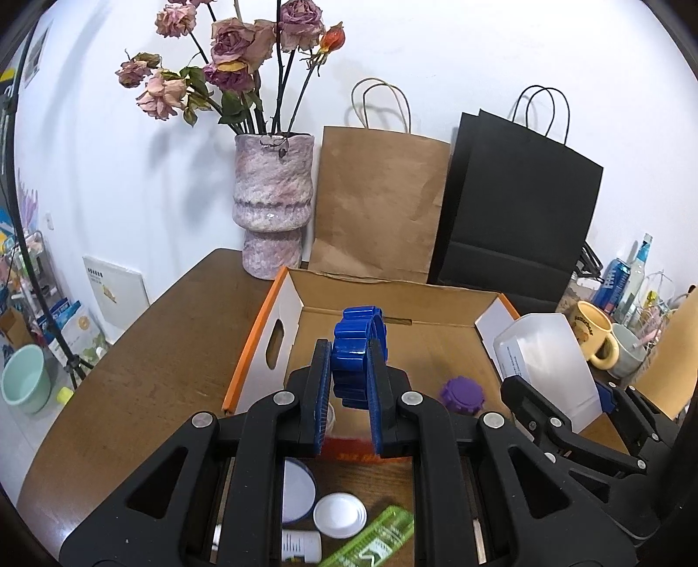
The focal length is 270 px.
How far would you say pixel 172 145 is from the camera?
44.6 cm

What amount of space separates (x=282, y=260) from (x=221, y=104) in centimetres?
26.9

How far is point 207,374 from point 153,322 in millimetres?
134

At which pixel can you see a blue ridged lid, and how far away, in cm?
(356, 345), 11.0 cm

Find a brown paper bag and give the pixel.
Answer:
(375, 205)

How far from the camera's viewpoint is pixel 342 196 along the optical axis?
41.3 cm

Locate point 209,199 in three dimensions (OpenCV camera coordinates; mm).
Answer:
(-291, -163, 499)

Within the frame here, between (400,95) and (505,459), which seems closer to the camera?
(505,459)

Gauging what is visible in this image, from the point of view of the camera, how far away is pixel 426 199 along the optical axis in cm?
38.6

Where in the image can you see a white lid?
(340, 515)

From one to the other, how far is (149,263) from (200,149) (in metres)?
0.379

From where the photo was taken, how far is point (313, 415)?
68 mm

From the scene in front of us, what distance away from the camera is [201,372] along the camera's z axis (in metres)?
0.260

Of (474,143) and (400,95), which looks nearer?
(474,143)

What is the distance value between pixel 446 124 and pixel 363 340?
418mm

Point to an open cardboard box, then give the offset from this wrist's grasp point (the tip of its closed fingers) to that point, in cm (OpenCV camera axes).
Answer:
[253, 345], offset (-8.3, 2.6, 9.4)

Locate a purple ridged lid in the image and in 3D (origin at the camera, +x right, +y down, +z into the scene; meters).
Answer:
(461, 395), at (0.126, 0.131, 0.257)

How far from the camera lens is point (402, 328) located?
1.233ft

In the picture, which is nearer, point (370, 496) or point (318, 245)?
point (370, 496)

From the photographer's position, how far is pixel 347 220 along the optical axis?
0.424 m

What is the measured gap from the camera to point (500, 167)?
0.307m

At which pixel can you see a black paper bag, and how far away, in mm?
(519, 210), 326 mm

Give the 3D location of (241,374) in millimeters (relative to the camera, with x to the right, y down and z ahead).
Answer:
(-84, 78, 192)
